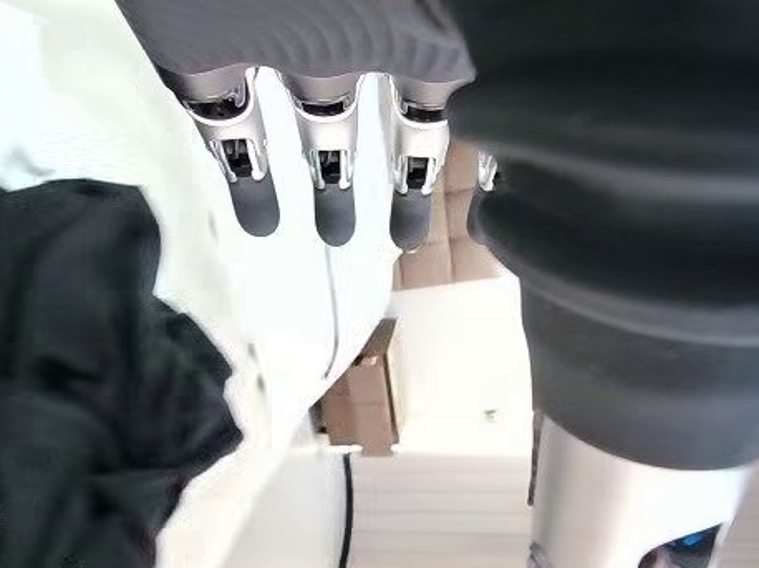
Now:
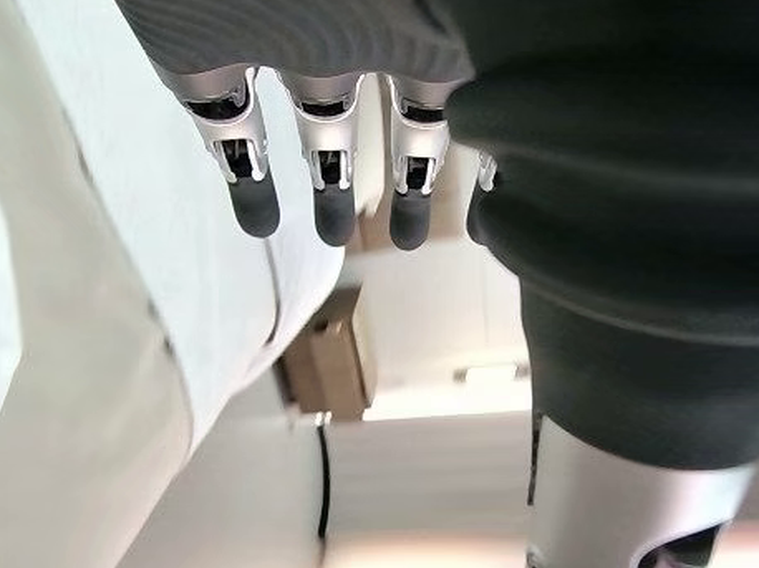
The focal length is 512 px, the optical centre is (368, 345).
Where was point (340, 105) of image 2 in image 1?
on the gripper
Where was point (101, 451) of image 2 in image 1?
[210, 478]
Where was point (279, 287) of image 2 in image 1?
[338, 328]
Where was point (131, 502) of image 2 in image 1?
[225, 526]
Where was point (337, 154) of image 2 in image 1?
on the gripper
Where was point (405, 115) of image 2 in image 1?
on the gripper
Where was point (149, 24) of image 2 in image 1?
on the gripper
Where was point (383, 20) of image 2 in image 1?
on the gripper
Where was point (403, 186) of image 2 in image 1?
on the gripper
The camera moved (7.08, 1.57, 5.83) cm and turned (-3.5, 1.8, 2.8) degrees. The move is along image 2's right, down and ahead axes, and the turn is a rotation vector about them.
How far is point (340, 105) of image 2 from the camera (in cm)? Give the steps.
Same point in image 1: it moves with the camera, so can't triangulate
Estimated depth ≈ 13.1 cm
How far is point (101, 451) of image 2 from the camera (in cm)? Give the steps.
Same point in image 1: (210, 478)
Lens distortion: small
Without the rotation = (210, 478) rotated by (3.5, -1.8, -2.8) degrees = (201, 454)
Disparity in x = 201 − 101 = 100 px
Pixels from centre = 201 − 368 = -167 px
Depth = (focal length × move right − pixels from centre × move ahead) / disparity = (512 × 7.08 − (-167) × 5.83) / 100 = (3624.96 − (-973.61)) / 100 = 4598.57 / 100 = 46.0 cm
